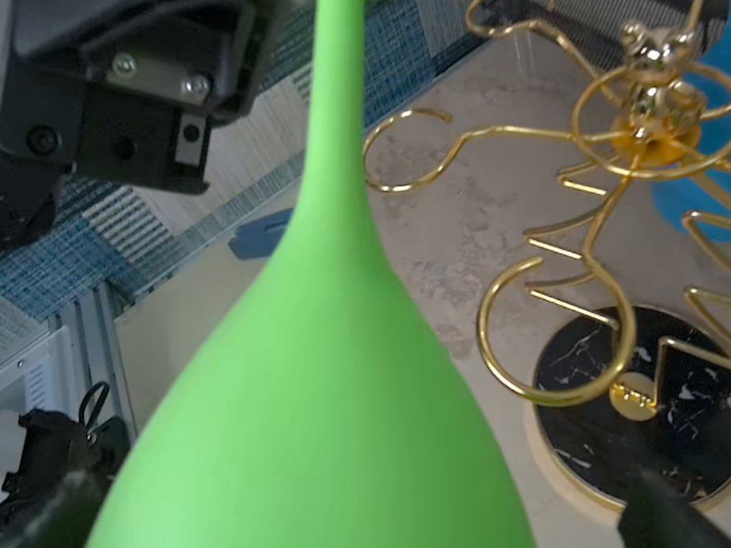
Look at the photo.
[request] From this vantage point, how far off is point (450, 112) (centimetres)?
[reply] 70.9
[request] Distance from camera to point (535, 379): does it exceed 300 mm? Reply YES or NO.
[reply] YES
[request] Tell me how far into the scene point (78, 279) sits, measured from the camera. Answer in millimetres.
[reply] 752
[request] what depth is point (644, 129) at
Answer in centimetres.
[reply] 21.8
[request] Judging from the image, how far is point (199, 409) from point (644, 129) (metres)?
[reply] 0.213
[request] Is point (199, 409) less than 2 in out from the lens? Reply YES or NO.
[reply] NO
